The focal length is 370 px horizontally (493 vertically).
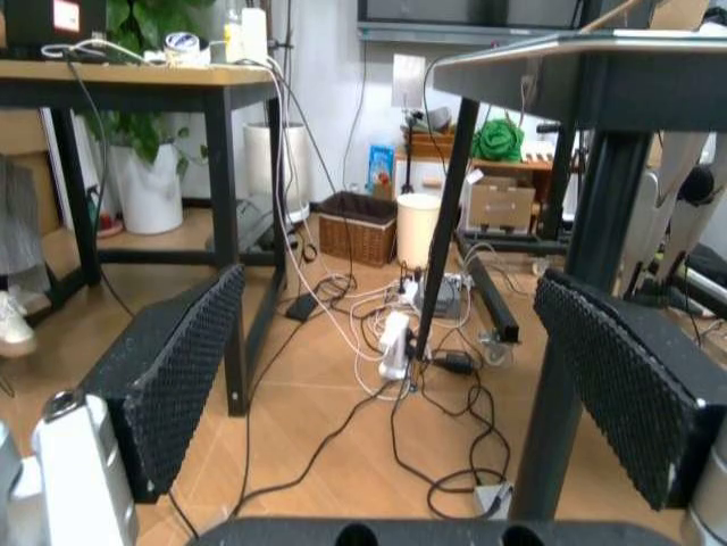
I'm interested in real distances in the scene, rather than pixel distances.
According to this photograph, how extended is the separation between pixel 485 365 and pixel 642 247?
1.898ft

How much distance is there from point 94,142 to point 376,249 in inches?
69.53

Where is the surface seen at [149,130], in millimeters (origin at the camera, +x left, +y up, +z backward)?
(1178, 598, -2012)

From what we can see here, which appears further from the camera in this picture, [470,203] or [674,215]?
[470,203]

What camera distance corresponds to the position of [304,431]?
3.503 ft

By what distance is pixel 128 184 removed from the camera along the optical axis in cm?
216.1

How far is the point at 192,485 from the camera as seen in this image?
917 mm

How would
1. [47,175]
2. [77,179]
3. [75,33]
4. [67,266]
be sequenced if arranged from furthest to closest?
1. [47,175]
2. [67,266]
3. [77,179]
4. [75,33]

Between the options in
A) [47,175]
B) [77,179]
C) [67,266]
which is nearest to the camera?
[77,179]

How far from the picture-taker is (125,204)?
221.9 centimetres

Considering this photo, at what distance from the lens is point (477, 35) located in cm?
225.1

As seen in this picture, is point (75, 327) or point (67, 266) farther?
point (67, 266)

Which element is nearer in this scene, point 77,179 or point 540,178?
point 77,179

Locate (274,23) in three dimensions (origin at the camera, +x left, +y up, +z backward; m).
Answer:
(0.566, 1.205, -2.340)

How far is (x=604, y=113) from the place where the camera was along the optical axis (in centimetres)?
26.1

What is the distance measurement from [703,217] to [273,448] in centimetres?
152.5

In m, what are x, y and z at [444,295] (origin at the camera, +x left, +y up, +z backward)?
(-0.356, -0.066, -1.598)

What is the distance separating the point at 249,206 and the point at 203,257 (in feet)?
1.332

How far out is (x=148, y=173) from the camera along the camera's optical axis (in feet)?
7.036

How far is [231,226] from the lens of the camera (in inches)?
36.81

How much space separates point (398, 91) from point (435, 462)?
4.848 feet

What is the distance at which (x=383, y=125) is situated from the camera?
2549mm

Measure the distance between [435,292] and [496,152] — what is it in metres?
1.446
